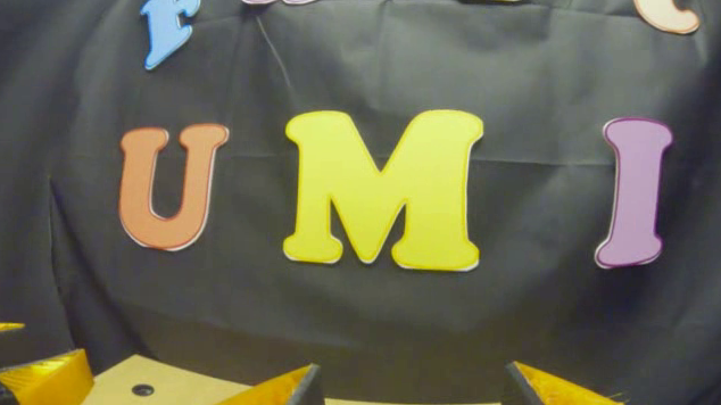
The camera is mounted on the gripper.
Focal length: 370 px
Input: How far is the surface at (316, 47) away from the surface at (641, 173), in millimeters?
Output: About 670 millimeters.
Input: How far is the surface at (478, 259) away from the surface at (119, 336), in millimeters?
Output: About 880 millimeters.
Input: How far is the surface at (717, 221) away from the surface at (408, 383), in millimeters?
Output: About 717 millimeters.
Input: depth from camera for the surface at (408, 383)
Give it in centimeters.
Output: It's 59.6 centimeters away.
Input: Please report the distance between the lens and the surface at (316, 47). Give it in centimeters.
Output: It's 65.3 centimeters away.
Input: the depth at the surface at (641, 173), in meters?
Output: That's 0.506 meters.
